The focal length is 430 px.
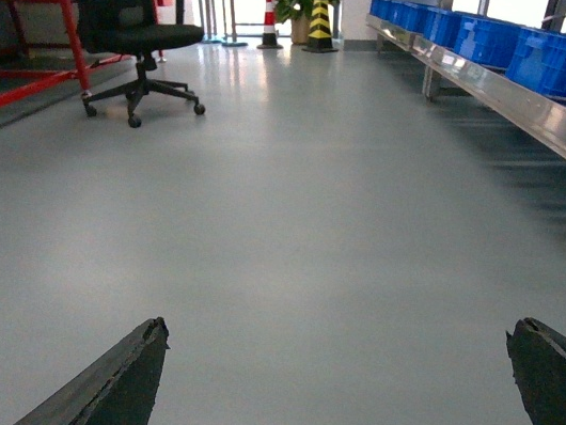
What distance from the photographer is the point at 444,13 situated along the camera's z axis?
201.1 centimetres

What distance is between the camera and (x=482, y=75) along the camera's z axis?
4.975 feet

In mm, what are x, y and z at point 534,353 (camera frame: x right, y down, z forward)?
(53, 30, 86)

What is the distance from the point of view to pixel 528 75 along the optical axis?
4.325 feet

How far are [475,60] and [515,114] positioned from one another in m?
0.464

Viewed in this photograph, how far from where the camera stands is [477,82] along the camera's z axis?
1.543 meters

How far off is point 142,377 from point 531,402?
3.27 inches

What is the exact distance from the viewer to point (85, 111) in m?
2.450

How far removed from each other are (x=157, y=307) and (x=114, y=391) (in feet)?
3.106

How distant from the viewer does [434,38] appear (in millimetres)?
2085

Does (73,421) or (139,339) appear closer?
(73,421)

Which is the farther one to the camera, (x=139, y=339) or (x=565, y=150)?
(x=565, y=150)

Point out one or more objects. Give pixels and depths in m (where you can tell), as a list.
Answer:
- yellow-black bollard (319, 18)
- long steel bench (524, 93): 1.226 m

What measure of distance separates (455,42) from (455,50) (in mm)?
151

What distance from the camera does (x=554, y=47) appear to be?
47.08 inches

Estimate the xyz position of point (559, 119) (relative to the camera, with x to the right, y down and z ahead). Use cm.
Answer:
(70.1, -23.8, 106.4)

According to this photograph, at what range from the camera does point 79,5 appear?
2.076m

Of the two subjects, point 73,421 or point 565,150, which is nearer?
point 73,421
